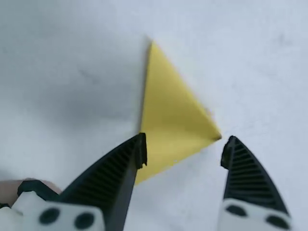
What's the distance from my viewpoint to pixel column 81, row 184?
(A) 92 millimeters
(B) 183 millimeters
(A) 92 millimeters

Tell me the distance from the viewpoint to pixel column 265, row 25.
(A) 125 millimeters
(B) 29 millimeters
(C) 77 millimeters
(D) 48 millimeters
(A) 125 millimeters

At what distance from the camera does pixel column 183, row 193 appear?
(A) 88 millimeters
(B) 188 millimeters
(B) 188 millimeters

